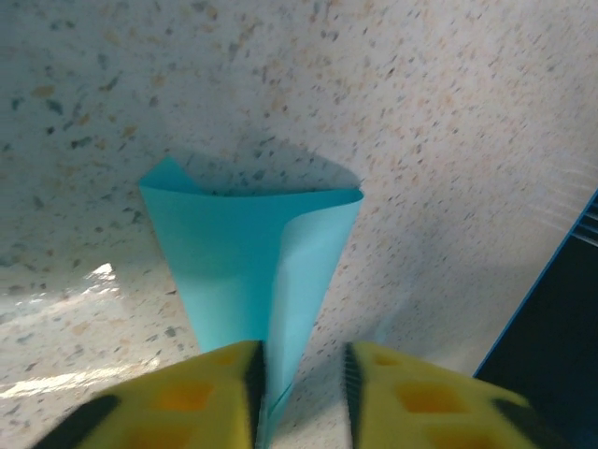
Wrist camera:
My fingers reach the folded paper at (x=252, y=253) once I move 1.7 cm left, 1.0 cm up and 3.4 cm forward.
